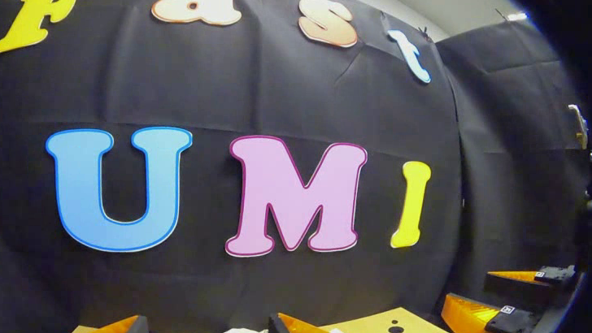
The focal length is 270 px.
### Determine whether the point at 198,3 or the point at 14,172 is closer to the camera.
the point at 14,172

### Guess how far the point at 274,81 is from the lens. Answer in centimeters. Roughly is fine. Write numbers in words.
sixty-one centimetres

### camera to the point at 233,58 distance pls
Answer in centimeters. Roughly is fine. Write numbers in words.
fifty-eight centimetres

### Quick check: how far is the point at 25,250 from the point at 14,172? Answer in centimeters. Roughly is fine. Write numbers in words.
twenty-four centimetres

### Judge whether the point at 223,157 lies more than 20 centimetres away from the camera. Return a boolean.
true

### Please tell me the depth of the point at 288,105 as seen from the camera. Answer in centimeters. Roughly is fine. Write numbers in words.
sixty-two centimetres

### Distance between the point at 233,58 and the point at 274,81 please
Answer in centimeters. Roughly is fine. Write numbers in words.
twelve centimetres

